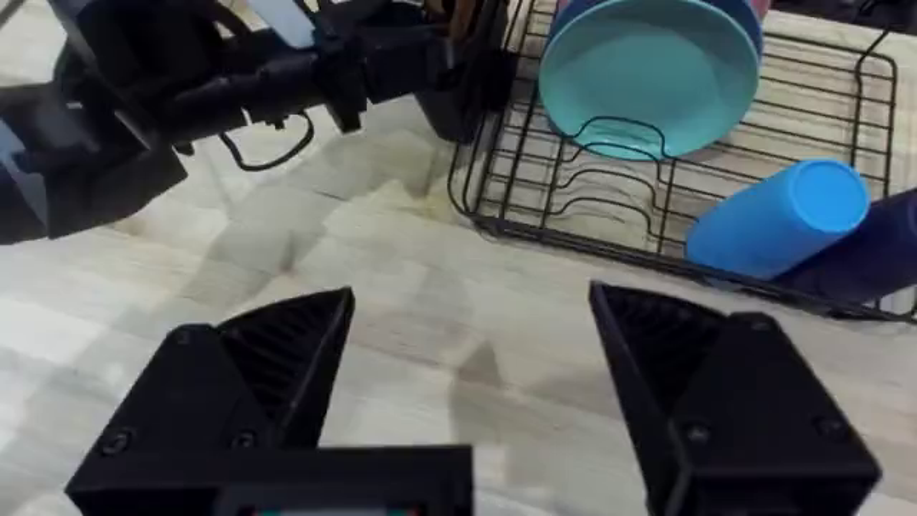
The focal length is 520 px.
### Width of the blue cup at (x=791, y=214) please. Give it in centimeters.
Roughly 6.5 cm.

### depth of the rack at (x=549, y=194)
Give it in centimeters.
The camera is 52.1 cm from the rack at (x=549, y=194).

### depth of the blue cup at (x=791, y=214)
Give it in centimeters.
About 34.0 cm.

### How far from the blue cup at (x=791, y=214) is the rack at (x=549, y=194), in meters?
~0.224 m

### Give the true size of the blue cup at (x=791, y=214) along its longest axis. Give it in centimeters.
Probably 13.5 cm.

